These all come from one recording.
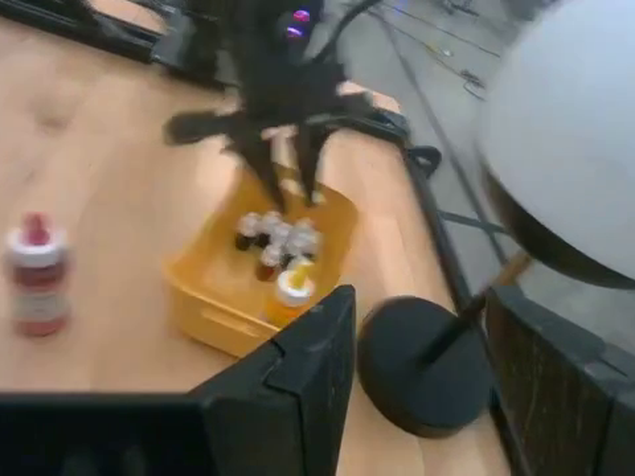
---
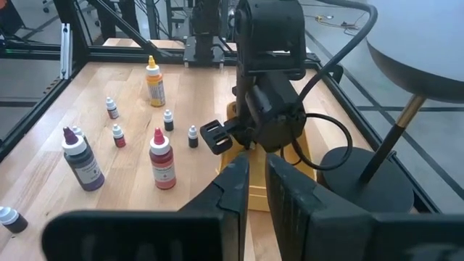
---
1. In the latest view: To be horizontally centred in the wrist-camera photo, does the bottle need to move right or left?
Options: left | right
right
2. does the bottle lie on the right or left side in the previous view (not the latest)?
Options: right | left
left
